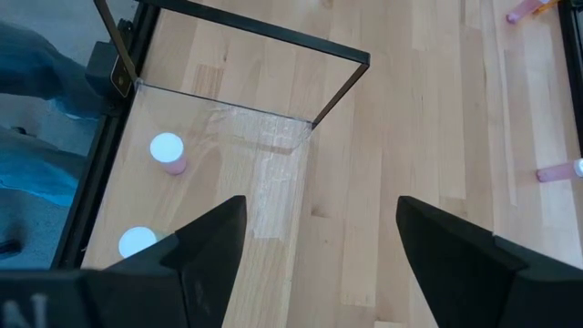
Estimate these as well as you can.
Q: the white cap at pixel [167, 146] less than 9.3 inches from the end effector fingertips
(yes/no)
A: yes
